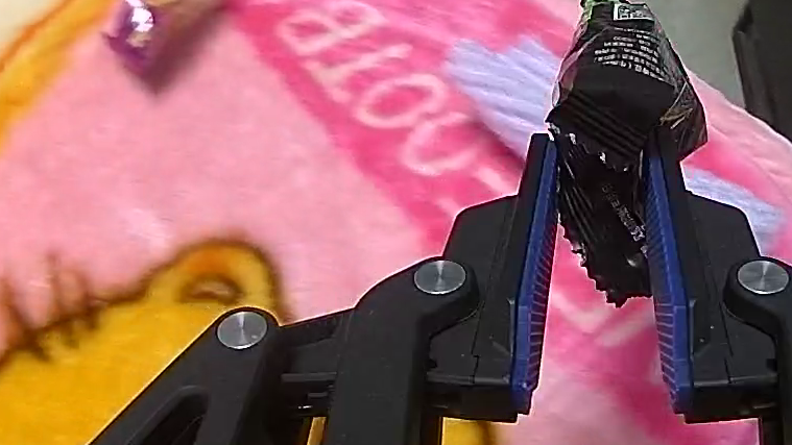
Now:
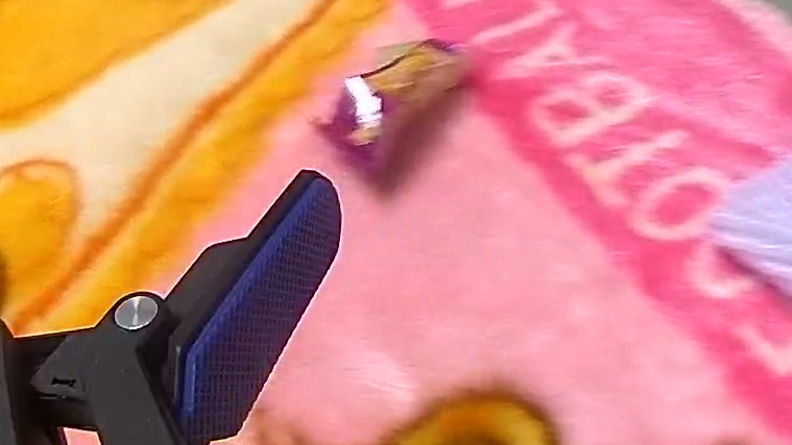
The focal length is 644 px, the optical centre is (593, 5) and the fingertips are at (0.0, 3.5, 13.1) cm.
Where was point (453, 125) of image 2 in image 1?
[214, 39]
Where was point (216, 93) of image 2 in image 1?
[33, 20]
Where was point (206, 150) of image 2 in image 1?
[23, 64]
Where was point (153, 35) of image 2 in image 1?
out of view
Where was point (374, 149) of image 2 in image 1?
[145, 51]
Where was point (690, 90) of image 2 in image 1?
[421, 12]
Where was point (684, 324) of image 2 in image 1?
[390, 193]
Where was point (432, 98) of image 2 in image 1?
[197, 16]
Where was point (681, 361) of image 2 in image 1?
[386, 221]
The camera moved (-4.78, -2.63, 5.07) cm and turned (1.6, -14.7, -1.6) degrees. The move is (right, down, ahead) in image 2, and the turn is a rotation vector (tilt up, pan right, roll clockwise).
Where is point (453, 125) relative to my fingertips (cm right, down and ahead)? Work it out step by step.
In image 1: (214, 39)
Lens distortion: significant, but it mostly cancels in the depth
Corrected for the turn = (214, 39) rotated by (-1.6, 14.7, 1.6) degrees = (410, 45)
Disparity in y = 45 − 125 = -80 px
Pixels from centre = 45 − 5 = 40 px
Depth = (focal length × move down − pixels from centre × move ahead) / disparity = (644 × (-2.63) − 40 × 5.07) / (-80) = (-1693.72 − 202.8) / (-80) = -1896.52 / (-80) = 23.7 cm
Right of the camera ≈ -5.3 cm
Down from the camera ≈ 4.5 cm
Offset = (right, down, depth) − fingertips = (-5.3, 4.5, 23.7) − (0.0, 3.5, 13.1) = (-5.3, 1.0, 10.6) cm
Is that point where the fingertips would close? no
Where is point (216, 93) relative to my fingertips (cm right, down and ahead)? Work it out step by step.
In image 1: (33, 20)
Lens distortion: too large to triangulate
Depth ≈ 21.6 cm
Right of the camera ≈ -14.5 cm
Down from the camera ≈ 3.4 cm
Offset = (right, down, depth) − fingertips = (-14.5, 3.4, 21.6) − (0.0, 3.5, 13.1) = (-14.5, -0.1, 8.5) cm
Is that point where the fingertips would close? no
